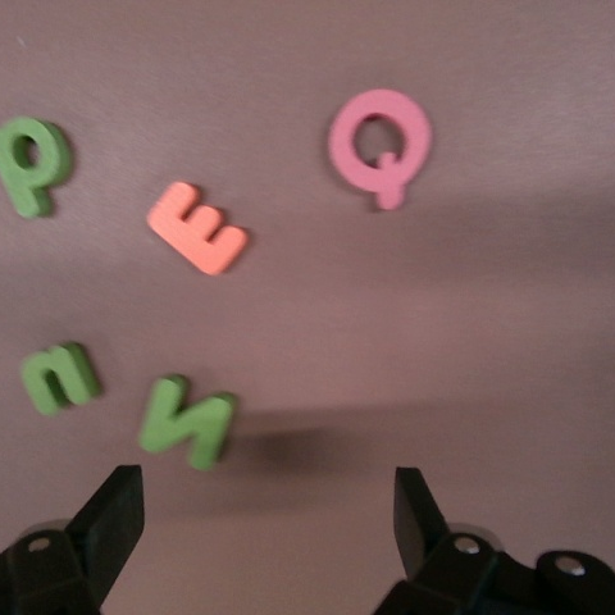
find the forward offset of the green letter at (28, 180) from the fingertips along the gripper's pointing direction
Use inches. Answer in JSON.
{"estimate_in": 0.8}
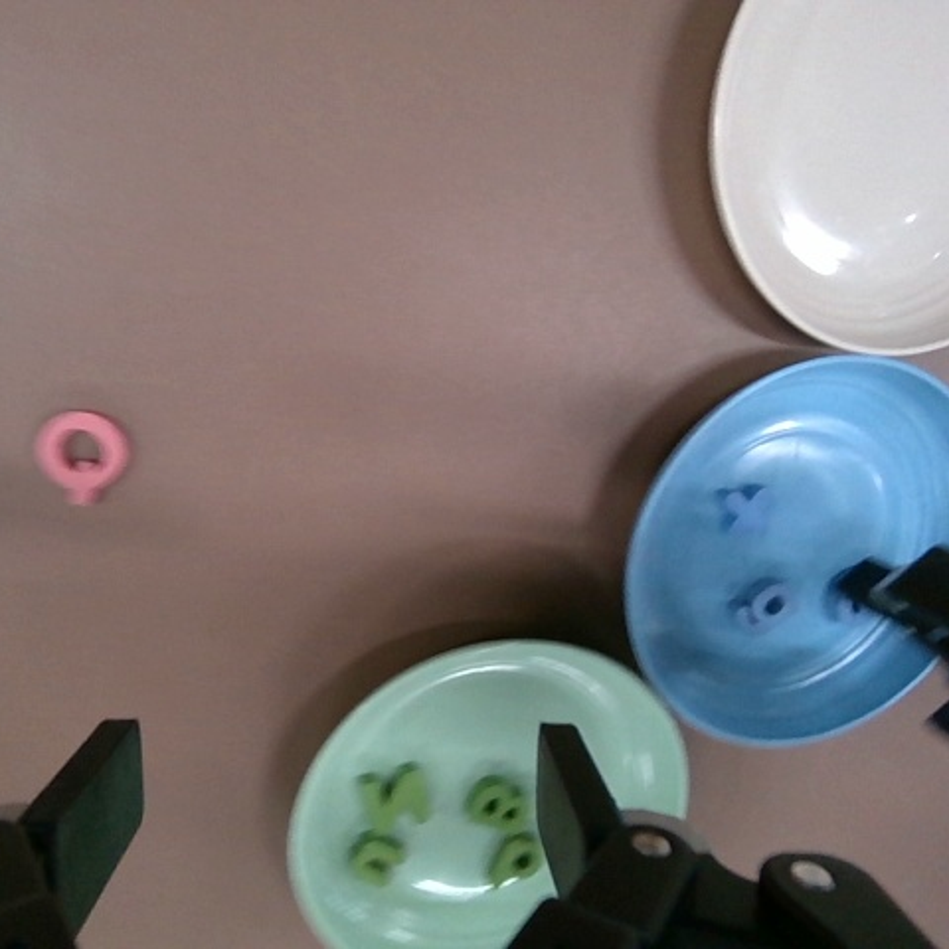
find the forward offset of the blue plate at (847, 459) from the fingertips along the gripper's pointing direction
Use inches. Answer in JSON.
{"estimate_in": 8.7}
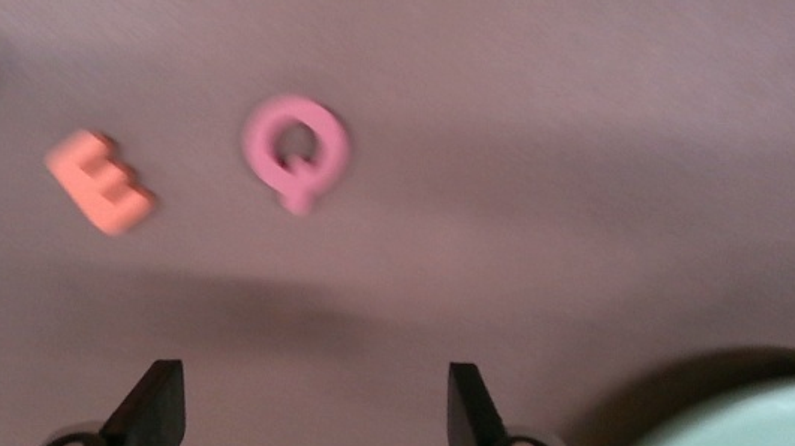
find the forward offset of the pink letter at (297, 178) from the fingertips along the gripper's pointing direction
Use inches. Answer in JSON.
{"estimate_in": 1.6}
